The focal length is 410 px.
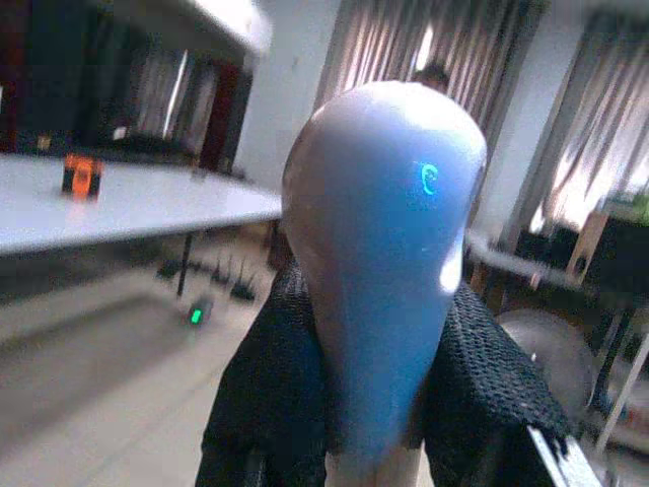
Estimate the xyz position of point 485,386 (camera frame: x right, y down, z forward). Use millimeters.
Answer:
(23, 21, 61)

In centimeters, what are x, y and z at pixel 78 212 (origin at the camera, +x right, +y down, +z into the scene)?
(-52.6, -6.6, 86.1)

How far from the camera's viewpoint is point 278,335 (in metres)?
0.065

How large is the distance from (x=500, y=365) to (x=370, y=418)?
0.022 metres

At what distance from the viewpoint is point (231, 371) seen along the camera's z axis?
0.216 feet

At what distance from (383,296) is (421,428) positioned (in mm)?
30

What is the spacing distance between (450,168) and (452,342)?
0.093 ft

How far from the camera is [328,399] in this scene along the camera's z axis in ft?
0.222

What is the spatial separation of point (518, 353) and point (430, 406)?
17 mm

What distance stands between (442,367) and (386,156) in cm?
3.5

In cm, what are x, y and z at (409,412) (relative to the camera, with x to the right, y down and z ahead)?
(1.3, 2.8, 6.8)

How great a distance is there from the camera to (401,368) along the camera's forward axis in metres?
0.063

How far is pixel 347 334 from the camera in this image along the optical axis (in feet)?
0.200

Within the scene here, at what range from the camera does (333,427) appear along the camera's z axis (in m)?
0.071

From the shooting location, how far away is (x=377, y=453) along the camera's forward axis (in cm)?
7.1

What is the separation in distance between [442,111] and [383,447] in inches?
2.21

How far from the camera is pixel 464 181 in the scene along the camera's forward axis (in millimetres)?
61

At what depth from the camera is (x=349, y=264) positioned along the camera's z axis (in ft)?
0.190
